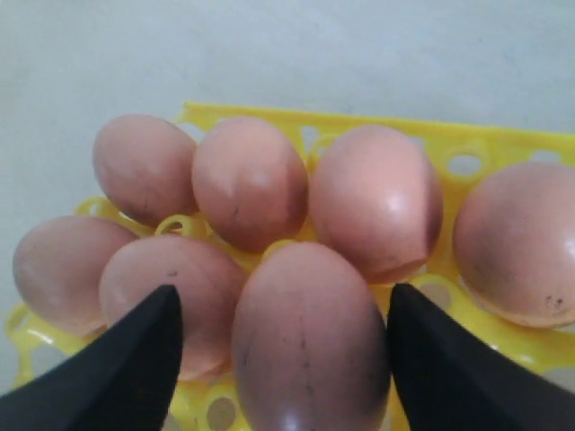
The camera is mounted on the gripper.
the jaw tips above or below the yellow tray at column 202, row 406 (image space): above
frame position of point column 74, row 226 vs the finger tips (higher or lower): higher
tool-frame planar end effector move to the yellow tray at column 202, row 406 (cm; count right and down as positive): (-2, 3)
